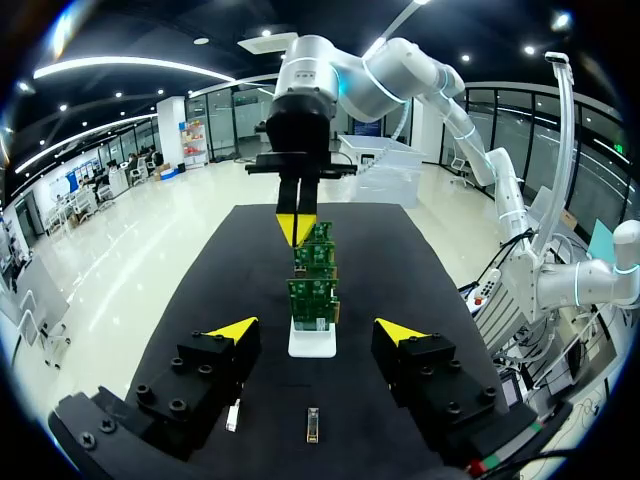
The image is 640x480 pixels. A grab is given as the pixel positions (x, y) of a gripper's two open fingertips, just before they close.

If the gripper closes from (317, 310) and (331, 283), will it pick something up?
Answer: Yes

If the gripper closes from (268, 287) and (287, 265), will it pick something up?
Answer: No

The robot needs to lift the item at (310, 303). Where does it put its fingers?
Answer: [[283, 294], [343, 297]]

